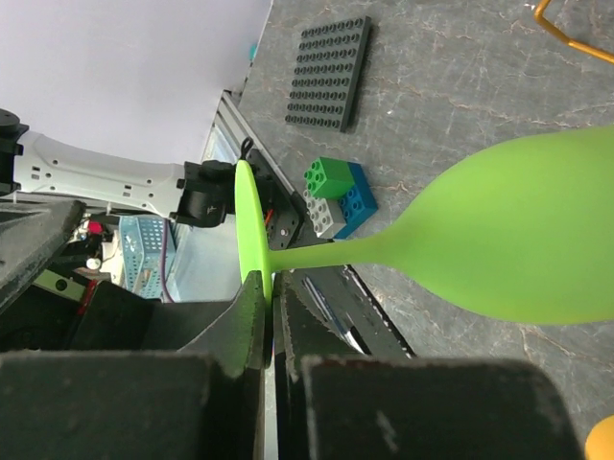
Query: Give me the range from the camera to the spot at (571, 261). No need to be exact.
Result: approx. 14 centimeters
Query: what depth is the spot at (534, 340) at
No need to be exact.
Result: approx. 31 centimeters
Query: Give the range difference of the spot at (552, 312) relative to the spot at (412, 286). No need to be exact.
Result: approx. -25 centimeters
